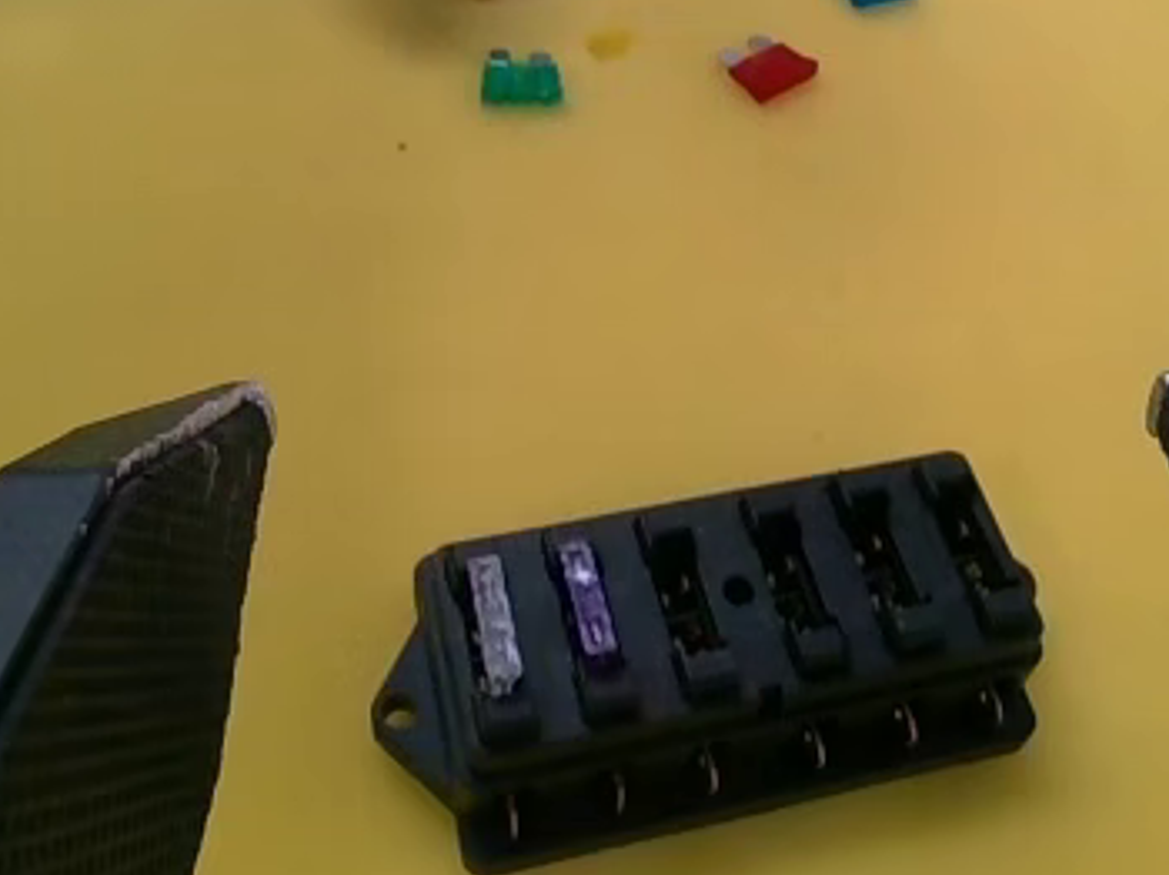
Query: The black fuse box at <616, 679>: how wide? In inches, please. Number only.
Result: 1.9
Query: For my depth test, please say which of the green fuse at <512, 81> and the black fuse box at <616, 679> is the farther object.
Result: green fuse
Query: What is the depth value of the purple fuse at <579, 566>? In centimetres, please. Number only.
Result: 20.7
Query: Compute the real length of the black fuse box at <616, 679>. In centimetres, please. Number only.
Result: 10.6
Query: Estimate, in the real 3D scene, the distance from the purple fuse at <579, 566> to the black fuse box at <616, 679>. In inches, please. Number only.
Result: 0.8
